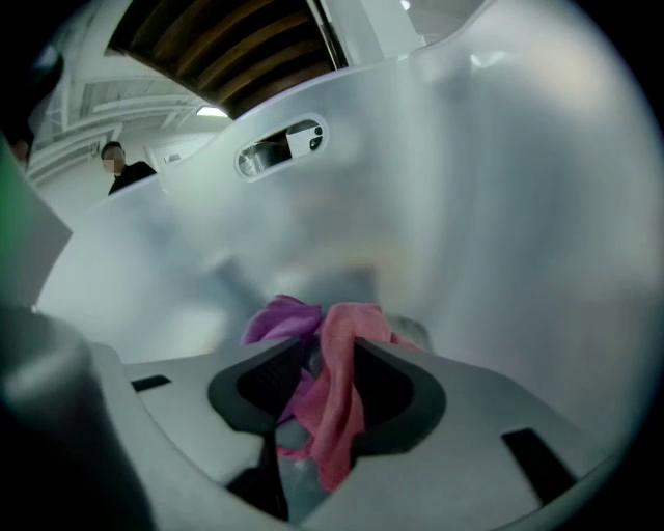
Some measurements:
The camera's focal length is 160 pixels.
**Question:** Please report the distance between the lens and the spot at pixel (293, 147).
A: 36.0 in
B: 20.5 in
C: 11.7 in
**Answer:** A

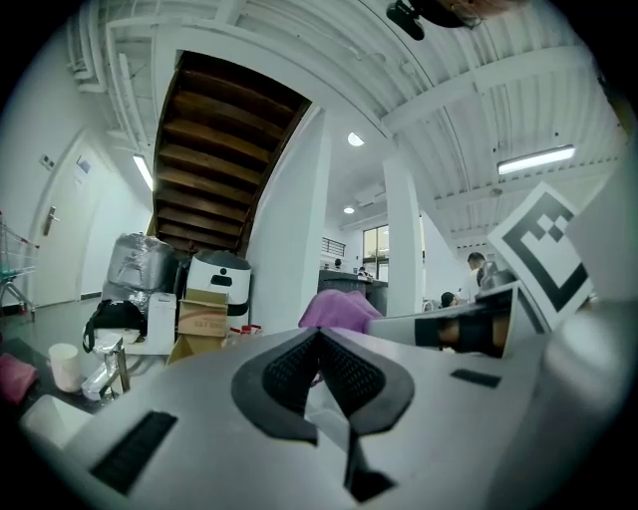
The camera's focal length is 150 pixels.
**Question:** Please report the distance between the lens and the spot at pixel (181, 287).
A: 13.7 in
B: 53.9 in
C: 27.2 in
**Answer:** B

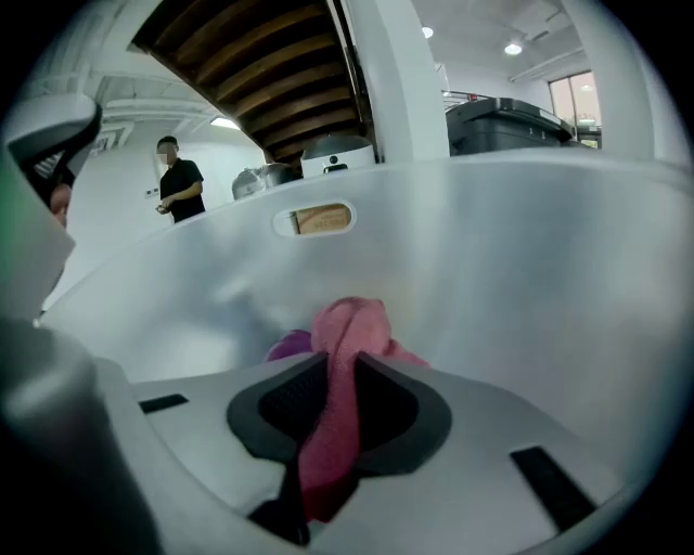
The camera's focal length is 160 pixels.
**Question:** Please report the distance between the lens and the spot at pixel (424, 152).
A: 8.6 in
B: 4.1 in
C: 6.0 in
D: 12.4 in
**Answer:** D

